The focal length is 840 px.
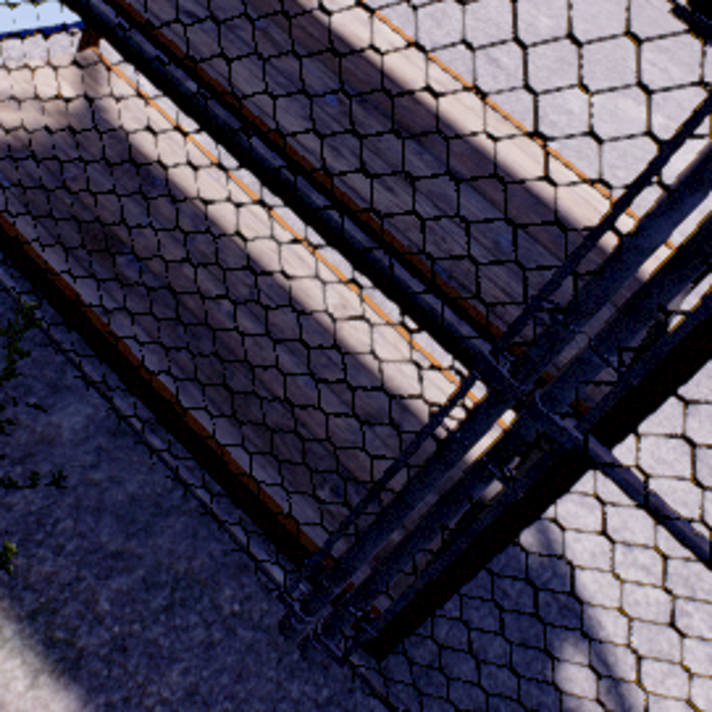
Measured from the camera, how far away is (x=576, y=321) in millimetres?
1575

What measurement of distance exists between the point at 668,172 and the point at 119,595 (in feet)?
16.6

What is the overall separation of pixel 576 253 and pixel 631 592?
2.00 metres

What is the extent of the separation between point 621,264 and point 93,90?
8.64ft

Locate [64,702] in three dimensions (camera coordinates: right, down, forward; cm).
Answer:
(-67, 75, 210)

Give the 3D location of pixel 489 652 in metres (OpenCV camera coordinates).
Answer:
(0.39, 0.84, 2.74)

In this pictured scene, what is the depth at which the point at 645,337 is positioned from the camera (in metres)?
2.30

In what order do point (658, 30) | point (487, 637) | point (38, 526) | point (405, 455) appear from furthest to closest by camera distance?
point (658, 30) > point (487, 637) > point (38, 526) > point (405, 455)

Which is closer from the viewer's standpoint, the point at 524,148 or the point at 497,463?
the point at 497,463

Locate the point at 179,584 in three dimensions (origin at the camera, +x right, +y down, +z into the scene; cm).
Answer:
(-47, 57, 239)

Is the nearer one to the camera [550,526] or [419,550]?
[419,550]

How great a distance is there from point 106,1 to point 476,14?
16.4 feet

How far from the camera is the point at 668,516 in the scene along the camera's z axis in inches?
65.4

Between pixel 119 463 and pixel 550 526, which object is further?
pixel 550 526

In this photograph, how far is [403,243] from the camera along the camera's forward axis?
1959 millimetres

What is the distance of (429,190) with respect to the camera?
217 cm

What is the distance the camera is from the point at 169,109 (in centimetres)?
369

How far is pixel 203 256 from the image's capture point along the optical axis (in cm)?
306

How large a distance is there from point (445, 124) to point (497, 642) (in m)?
1.57

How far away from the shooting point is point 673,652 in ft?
10.1

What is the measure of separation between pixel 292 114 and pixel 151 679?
143 cm

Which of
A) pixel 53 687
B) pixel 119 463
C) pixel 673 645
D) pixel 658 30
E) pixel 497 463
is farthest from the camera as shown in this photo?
pixel 658 30

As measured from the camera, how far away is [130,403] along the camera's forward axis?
2650mm
